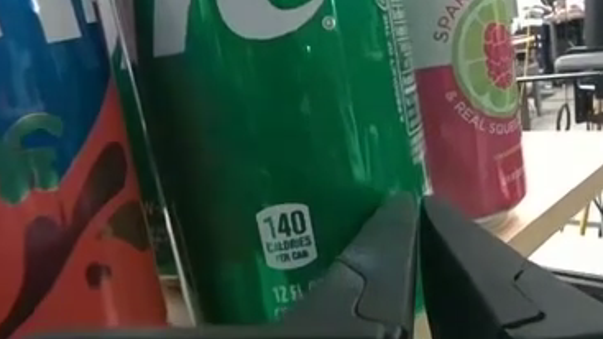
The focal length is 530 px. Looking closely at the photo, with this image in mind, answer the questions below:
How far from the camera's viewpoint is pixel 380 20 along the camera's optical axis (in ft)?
0.351

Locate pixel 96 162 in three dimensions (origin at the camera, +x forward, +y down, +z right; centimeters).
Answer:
(8.7, -0.1, -3.1)

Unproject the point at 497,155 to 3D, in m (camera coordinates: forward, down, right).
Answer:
(0.165, -0.004, 0.063)

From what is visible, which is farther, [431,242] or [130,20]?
[130,20]

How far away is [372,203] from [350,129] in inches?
0.61

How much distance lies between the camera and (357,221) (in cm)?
10.7

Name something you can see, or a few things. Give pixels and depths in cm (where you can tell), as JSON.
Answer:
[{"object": "pink sparkling-water can", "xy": [462, 37]}, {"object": "green Sprite can", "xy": [255, 69], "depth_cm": 10.2}]

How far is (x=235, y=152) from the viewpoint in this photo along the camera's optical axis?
0.347 feet

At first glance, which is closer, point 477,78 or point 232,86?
point 232,86

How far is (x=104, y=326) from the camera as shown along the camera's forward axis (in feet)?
0.287

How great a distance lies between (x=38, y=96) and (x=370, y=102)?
0.058 m

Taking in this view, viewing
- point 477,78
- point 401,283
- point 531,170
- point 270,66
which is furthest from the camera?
point 531,170

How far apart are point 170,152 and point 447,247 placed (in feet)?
0.197

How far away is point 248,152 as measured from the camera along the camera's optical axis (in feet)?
0.345

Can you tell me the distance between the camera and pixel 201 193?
110 mm

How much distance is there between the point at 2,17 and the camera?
0.075 m

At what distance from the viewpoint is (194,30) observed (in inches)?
4.01
